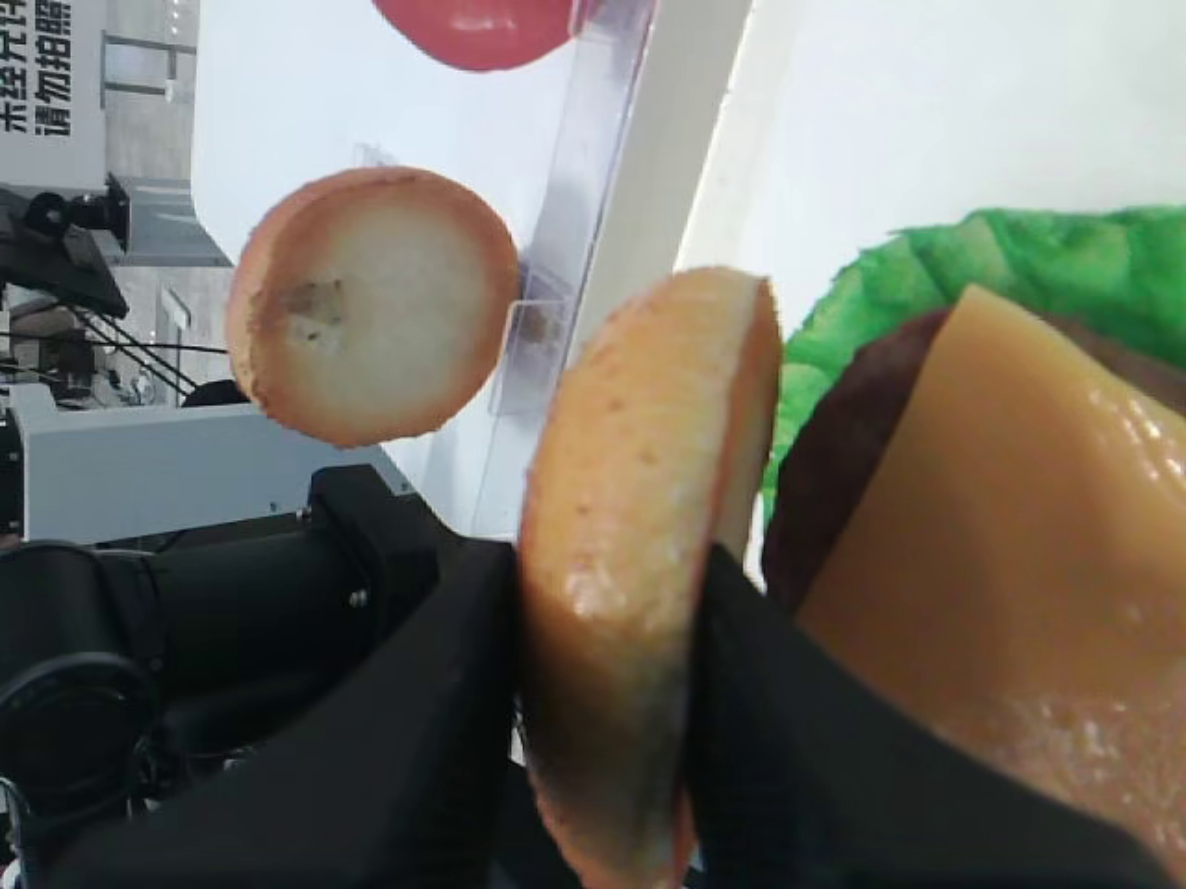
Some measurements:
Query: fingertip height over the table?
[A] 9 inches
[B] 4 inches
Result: B
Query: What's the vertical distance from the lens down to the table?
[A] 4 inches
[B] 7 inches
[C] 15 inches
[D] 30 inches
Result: B
